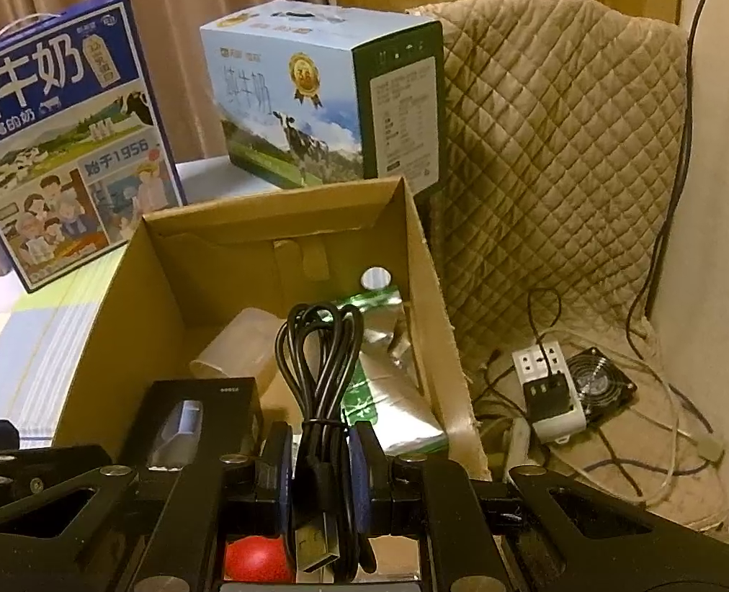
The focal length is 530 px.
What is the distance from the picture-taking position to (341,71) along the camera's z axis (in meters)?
0.450

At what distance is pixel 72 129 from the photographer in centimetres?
48.3

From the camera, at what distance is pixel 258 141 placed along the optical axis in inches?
24.46

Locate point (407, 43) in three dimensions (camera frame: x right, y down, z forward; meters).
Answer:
(0.044, -0.236, 0.467)

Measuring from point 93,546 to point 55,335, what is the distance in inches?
20.19

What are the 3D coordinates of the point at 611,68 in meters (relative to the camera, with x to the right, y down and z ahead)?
(0.333, -0.300, 0.621)

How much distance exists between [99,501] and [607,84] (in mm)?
742

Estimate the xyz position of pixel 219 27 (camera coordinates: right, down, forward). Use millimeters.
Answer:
(-163, -315, 560)

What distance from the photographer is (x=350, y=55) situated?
1.416 feet

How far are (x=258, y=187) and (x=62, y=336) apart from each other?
300mm

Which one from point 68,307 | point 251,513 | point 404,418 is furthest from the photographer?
point 68,307

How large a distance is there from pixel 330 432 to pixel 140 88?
507 mm

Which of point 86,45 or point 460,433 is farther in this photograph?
point 86,45

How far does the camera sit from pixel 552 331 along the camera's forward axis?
32.02 inches

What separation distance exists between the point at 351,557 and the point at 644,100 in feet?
2.424

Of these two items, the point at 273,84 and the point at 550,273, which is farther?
the point at 550,273

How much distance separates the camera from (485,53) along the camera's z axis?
613 millimetres

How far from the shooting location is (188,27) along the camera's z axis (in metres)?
1.332

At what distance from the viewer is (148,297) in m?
0.393

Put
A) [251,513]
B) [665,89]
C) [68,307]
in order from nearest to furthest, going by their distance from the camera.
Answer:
[251,513] → [68,307] → [665,89]

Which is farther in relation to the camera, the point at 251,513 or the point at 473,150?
the point at 473,150

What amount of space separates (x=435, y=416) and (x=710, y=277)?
1.897 feet

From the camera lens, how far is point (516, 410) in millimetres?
716
